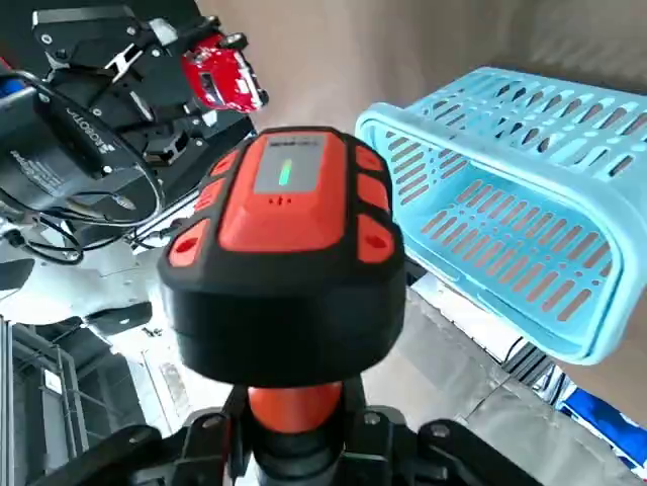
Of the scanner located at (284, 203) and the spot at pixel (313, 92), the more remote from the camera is the spot at pixel (313, 92).
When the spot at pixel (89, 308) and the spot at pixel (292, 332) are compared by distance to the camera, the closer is the spot at pixel (292, 332).
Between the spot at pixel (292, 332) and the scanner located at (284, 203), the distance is 1.5 inches.
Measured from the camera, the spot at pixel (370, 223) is 4.4 inches away.
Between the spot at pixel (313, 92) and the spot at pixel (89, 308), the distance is 27.3 inches.
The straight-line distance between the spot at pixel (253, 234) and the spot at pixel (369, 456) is 2.3 inches.
